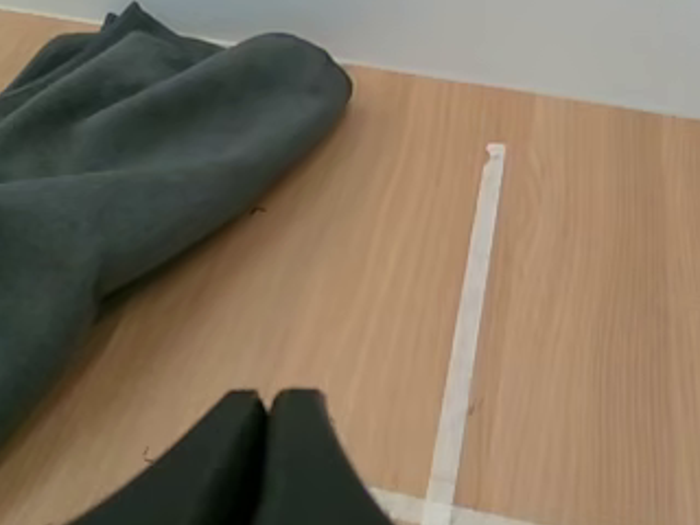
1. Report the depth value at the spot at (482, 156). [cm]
51.8
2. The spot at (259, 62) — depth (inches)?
19.6
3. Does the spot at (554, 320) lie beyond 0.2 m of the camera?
yes
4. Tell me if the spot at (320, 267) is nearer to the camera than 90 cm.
yes
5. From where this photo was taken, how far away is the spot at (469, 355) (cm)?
42.5
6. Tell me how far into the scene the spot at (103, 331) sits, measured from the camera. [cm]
43.1
